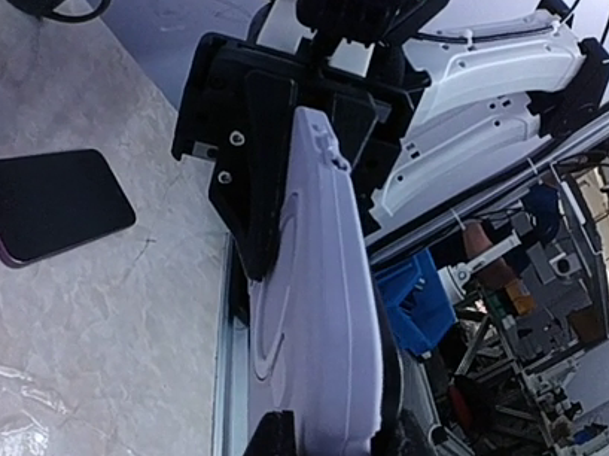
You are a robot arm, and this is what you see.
For someone standing in front of the camera and facing it, is the phone to their left or right?
right

Suppose a robot drags the phone a little to the left. Relative to the image, is that away from the centre or toward the centre?
away from the centre

